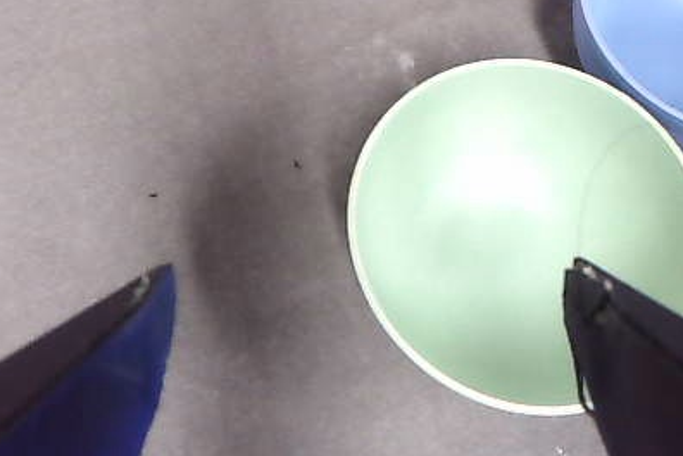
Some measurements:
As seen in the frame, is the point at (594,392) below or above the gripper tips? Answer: below
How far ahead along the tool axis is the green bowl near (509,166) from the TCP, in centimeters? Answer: 24.8 centimeters
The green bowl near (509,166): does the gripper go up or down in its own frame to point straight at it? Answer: down
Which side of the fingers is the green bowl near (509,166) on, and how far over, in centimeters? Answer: 6.9 centimeters to the right
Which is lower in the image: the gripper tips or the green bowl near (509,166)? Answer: the gripper tips
